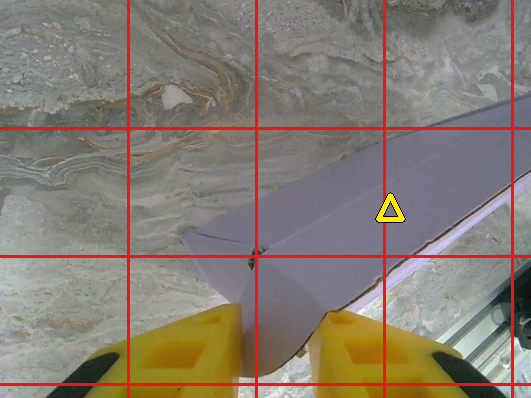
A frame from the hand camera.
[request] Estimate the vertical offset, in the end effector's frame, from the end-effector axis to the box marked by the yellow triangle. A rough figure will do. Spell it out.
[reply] up: two centimetres
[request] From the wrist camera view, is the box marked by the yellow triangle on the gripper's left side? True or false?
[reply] false
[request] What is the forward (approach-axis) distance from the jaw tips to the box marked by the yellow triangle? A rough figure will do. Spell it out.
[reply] three centimetres
